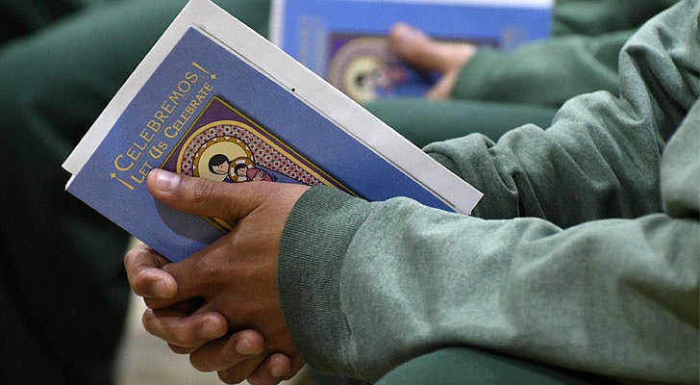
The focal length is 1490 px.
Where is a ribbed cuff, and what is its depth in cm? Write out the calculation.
Location: (317, 273)
Endpoints: (313, 366), (323, 187)
Span in pixels = √((323 - 313)² + (366 - 187)²) = 179 px
True span ≈ 11.0 cm
Distance from the camera = focal length · true span / span in pixels = 1490 · 11.0 / 179 = 91.6 cm
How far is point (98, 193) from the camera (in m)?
0.981
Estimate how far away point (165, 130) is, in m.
0.970
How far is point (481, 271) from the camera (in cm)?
85.7
